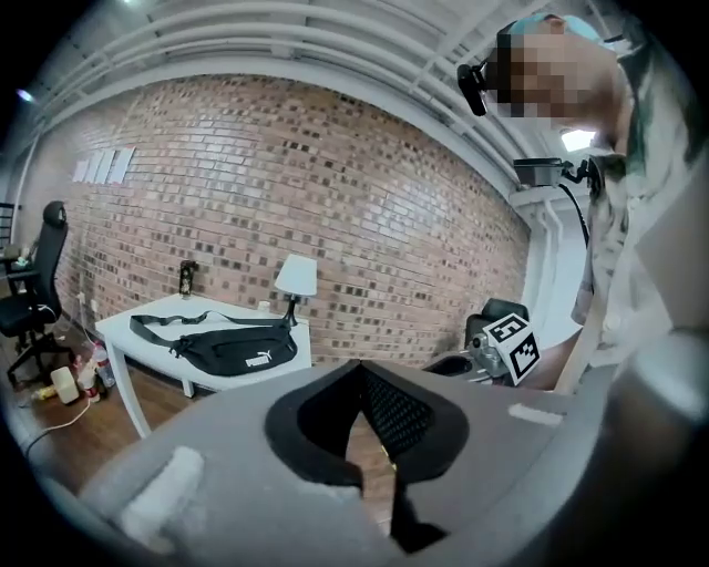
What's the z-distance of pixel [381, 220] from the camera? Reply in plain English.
41.6 inches, roughly.
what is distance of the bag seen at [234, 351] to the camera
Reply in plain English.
Around 16.3 inches.
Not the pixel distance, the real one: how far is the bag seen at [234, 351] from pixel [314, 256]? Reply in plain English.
Close to 26.0 inches.
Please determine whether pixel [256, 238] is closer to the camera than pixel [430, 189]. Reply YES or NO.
YES
